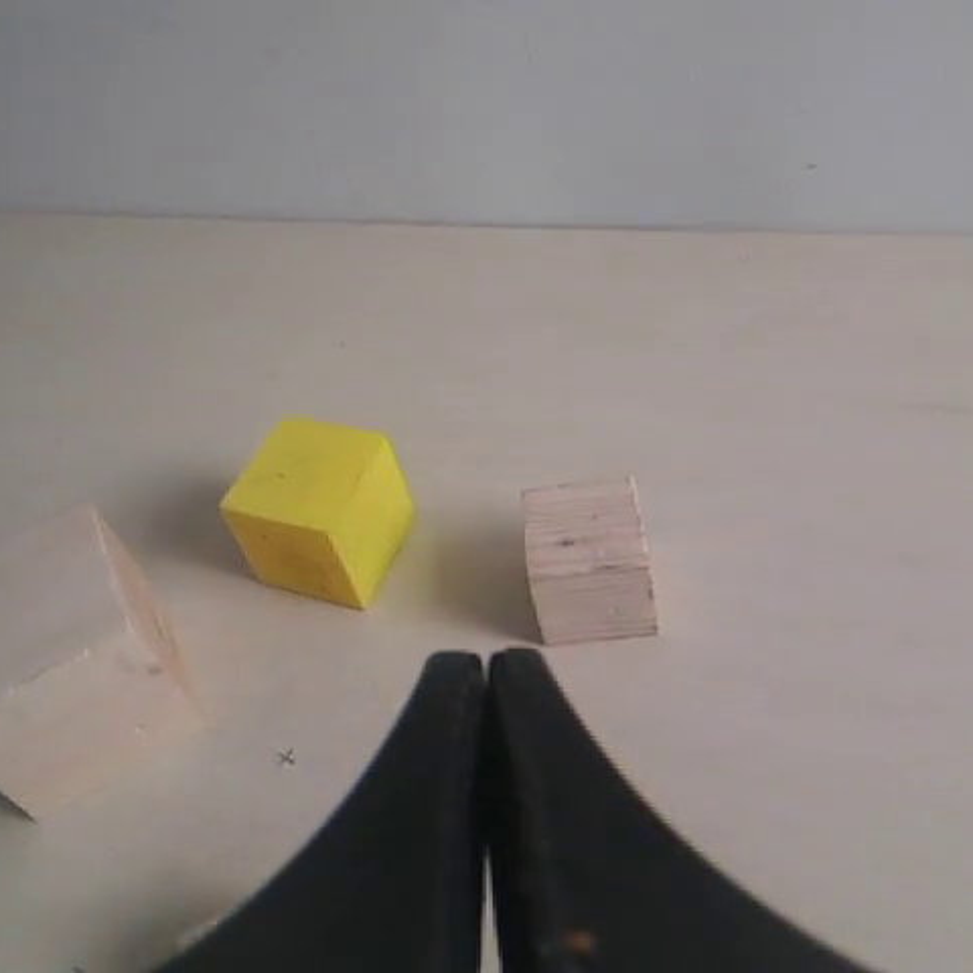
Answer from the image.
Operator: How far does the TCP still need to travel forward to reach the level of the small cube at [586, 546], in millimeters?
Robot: 270 mm more.
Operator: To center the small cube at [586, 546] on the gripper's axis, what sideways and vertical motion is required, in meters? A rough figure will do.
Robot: It's 0.05 m to the right and 0.11 m down in the gripper's frame.
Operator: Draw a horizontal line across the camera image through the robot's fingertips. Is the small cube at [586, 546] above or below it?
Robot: In the camera image, the small cube at [586, 546] is above the robot's fingertips.
